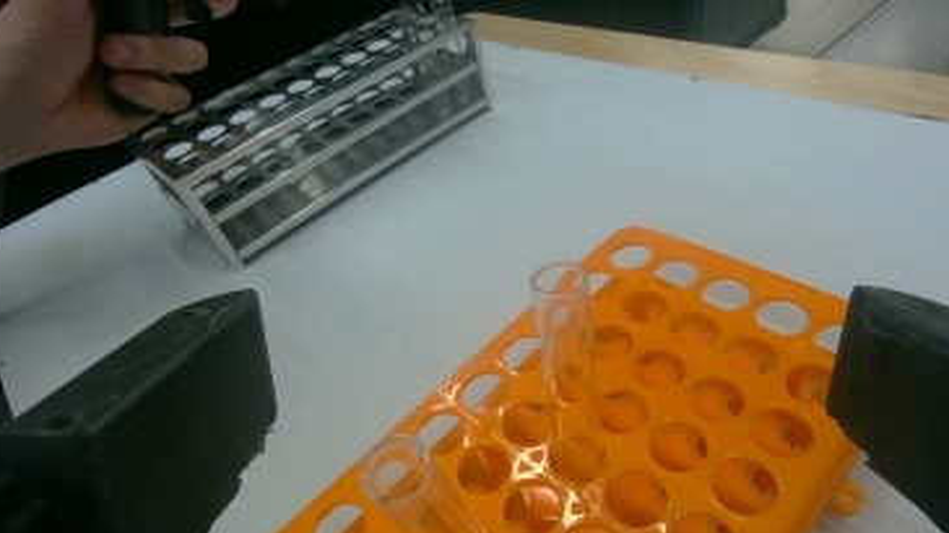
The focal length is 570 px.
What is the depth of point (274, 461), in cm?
26.5
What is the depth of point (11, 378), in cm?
34.9
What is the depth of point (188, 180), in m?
0.336
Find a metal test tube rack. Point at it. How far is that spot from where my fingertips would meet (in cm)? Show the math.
Where the fingertips would meet: pixel (553, 344), depth: about 11.2 cm
Metal test tube rack: pixel (266, 152), depth: about 36.9 cm
Ahead = object depth - fingertip depth = 36.9 - 11.2 = 25.7 cm
Right of the fingertips: about -16.8 cm
Down from the fingertips: about -11.1 cm
Total distance = sqrt(ahead^2 + right^2 + down^2) = sqrt(25.7^2 + (-16.8)^2 + (-11.1)^2) = 32.6 cm
